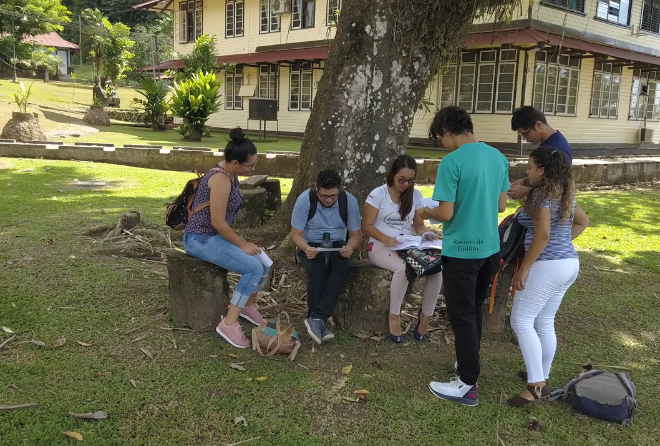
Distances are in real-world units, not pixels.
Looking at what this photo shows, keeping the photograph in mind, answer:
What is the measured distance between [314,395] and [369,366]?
529 mm

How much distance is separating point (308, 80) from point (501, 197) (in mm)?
20175

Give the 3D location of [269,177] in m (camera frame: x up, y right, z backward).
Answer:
(0.93, -1.24, -11.31)

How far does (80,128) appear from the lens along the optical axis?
19.3m

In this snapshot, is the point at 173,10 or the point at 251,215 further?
the point at 173,10

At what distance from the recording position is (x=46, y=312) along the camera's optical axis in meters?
4.08

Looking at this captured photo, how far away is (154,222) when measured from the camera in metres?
6.81

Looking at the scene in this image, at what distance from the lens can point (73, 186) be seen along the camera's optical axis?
921 centimetres

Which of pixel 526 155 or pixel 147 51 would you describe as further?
pixel 147 51

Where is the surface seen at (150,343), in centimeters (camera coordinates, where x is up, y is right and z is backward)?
(-82, -123, -375)

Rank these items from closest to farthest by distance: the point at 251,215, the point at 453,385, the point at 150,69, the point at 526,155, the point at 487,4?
the point at 453,385 < the point at 487,4 < the point at 251,215 < the point at 526,155 < the point at 150,69

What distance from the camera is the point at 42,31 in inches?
1485

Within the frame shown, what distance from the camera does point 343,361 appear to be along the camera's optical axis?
3.67 metres

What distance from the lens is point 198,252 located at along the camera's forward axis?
3.79 m

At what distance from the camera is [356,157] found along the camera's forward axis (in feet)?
15.8

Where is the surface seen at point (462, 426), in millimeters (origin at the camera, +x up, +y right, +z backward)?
(-1114, 727, -3012)

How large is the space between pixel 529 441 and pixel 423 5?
11.1 ft

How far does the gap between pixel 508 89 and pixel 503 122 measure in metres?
1.04

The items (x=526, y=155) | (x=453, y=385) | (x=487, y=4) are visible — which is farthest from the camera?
(x=526, y=155)

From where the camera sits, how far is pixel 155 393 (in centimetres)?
313

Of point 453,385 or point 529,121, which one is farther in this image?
point 529,121

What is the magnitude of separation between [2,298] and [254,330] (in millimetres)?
2086

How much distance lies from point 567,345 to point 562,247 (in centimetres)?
128
